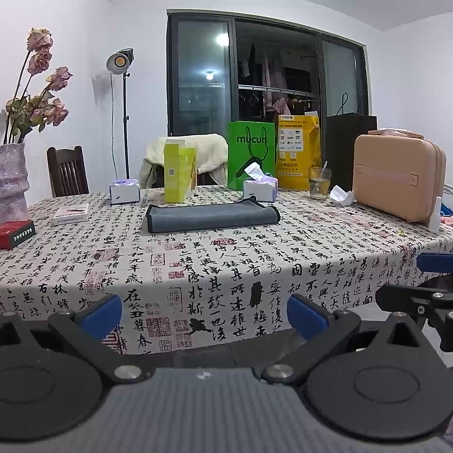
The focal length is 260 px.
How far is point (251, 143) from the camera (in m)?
0.94
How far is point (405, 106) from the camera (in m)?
2.22
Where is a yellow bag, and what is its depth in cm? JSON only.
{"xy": [298, 153], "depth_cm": 96.5}
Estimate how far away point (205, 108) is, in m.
2.37
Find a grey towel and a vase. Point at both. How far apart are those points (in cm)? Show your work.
Grey towel: at (245, 213), depth ≈ 57.3 cm
Vase: at (7, 175), depth ≈ 56.2 cm
Difference in the image plane ≈ 65.0 cm
Depth difference = 57.3 − 56.2 = 1.1 cm
Total distance = √(difference in the image plane² + depth difference²) = √(65.0² + 1.1²) = 65.0 cm
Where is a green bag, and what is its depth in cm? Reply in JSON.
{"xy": [251, 142], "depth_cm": 94.4}
